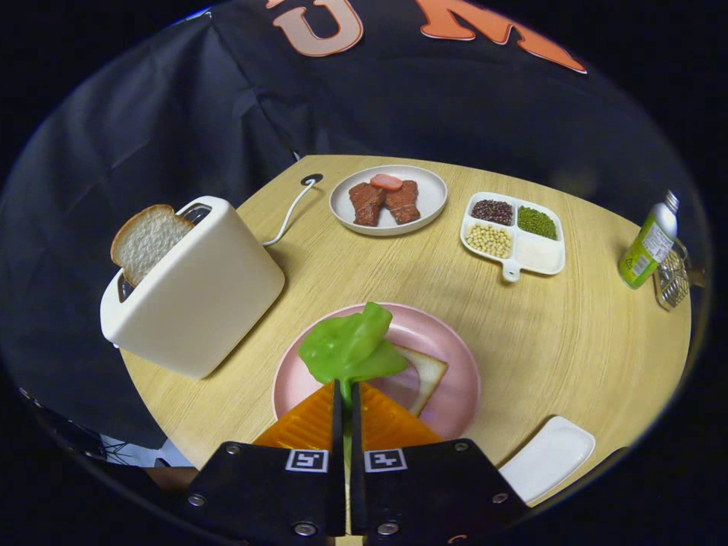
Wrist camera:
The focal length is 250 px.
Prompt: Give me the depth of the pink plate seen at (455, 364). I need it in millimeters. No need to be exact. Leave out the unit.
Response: 216

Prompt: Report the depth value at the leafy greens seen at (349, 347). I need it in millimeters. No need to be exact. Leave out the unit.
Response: 145

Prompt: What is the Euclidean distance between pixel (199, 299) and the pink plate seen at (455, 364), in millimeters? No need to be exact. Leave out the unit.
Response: 272

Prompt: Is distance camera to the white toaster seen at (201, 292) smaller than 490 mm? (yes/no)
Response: yes

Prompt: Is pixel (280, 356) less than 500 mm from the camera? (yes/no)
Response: yes

